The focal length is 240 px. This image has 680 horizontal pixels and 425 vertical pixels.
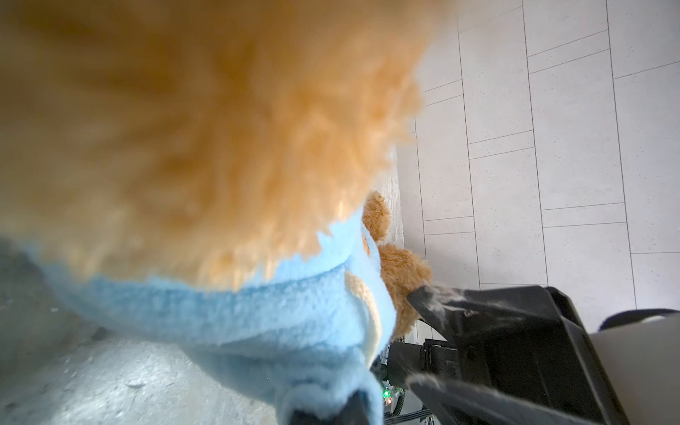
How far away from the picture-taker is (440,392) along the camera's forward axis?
0.334ft

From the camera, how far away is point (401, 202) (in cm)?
69.7

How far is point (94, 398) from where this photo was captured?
0.334 ft

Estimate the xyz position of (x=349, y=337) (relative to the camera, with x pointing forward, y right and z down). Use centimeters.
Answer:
(7.3, 0.6, 3.2)

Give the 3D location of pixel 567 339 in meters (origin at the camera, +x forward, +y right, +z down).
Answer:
(0.123, 0.125, 0.054)

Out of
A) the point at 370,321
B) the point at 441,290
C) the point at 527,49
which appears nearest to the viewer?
the point at 370,321

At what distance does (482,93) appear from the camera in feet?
1.974

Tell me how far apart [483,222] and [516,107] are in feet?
0.874

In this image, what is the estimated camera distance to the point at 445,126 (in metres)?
0.642

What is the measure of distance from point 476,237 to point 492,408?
60.4 cm

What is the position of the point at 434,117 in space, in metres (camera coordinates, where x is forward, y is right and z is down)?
(0.654, 0.294, -0.281)

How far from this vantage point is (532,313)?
13.0 cm

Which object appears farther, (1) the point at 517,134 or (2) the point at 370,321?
(1) the point at 517,134

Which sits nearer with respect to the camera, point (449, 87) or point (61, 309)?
point (61, 309)

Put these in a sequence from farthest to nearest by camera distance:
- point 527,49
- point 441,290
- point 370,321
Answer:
point 527,49 > point 441,290 > point 370,321

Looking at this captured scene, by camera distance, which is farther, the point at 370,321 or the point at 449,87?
the point at 449,87

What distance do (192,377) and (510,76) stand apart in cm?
80.0

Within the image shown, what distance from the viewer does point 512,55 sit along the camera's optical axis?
0.573 meters

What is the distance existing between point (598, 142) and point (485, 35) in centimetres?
34.7

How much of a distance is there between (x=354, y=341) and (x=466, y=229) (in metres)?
0.654

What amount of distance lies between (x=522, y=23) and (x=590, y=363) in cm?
75.4

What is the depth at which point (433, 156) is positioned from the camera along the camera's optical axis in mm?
657

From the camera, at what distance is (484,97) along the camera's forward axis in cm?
60.1
